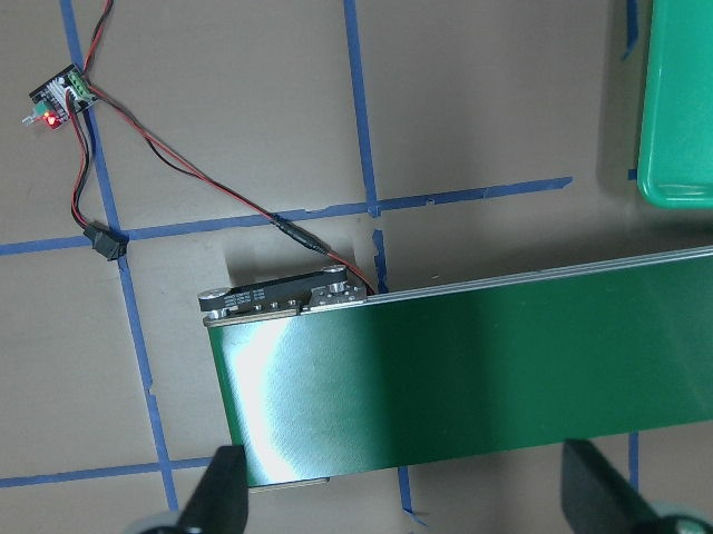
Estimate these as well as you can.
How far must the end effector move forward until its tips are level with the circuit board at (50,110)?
Around 0.307 m forward.
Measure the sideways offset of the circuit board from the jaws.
I'd say 0.284 m left.
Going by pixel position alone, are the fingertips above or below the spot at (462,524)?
The fingertips appear above the spot at (462,524) in the picture.
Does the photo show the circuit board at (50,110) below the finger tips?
No.
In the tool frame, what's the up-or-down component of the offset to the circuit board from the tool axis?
0.162 m up in the tool frame.
